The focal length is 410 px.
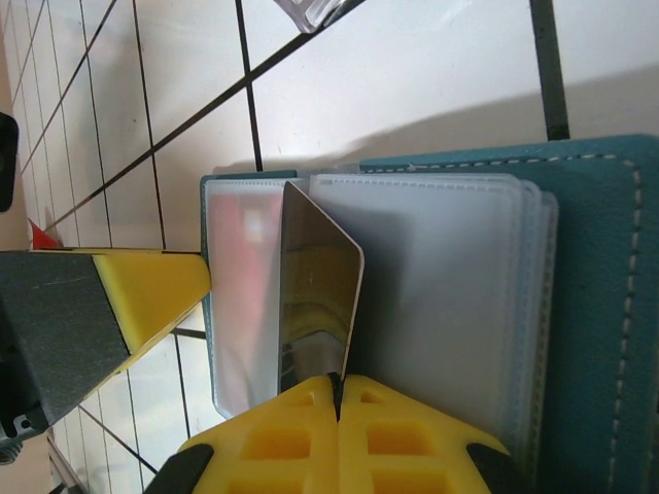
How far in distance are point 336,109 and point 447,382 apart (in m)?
0.081

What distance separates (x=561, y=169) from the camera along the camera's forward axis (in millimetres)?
67

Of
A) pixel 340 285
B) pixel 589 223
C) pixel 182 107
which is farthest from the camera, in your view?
pixel 182 107

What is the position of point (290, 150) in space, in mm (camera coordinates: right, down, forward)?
(-13, -34, 136)

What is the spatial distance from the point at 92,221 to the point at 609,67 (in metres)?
0.353

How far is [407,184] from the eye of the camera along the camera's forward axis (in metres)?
0.084

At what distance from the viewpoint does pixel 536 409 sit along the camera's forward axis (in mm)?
69

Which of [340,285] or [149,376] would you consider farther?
[149,376]

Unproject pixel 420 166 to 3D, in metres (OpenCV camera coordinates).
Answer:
(0.020, -0.019, 0.088)

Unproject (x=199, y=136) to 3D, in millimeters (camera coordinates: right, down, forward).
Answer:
(-58, -52, 182)

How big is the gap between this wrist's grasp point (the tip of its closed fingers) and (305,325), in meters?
0.023

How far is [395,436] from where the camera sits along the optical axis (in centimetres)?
7.1

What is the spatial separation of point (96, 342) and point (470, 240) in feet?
0.411

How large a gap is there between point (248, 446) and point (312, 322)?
0.140ft

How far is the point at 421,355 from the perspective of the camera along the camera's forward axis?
8.4 cm

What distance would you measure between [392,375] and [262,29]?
0.123m

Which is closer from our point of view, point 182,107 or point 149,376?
point 182,107

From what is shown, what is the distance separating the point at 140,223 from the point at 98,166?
0.091 metres

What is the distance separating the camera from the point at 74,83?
0.330m

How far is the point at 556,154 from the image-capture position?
68 millimetres

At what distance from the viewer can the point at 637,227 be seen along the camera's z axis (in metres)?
0.060

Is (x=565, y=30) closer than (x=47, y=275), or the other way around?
(x=565, y=30)

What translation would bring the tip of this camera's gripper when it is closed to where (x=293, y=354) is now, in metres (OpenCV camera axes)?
(-0.012, -0.005, 0.022)

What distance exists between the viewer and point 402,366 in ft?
0.289

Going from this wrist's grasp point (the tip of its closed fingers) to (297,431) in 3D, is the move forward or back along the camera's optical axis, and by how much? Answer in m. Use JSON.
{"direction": "back", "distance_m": 0.023}

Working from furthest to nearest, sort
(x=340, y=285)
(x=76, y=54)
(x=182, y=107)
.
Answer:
(x=76, y=54)
(x=182, y=107)
(x=340, y=285)

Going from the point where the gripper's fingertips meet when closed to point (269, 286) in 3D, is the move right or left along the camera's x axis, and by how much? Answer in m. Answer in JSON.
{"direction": "left", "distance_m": 0.021}
